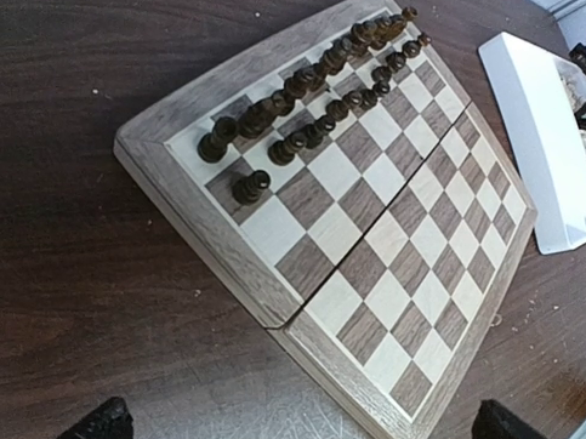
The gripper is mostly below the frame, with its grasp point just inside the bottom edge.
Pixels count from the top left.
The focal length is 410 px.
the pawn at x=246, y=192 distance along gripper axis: 14 cm
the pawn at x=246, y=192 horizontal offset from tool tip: left: 3 cm
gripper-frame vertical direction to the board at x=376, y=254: down
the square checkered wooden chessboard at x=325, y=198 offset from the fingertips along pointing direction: 18 cm
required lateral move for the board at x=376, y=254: right
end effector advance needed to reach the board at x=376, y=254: 17 cm
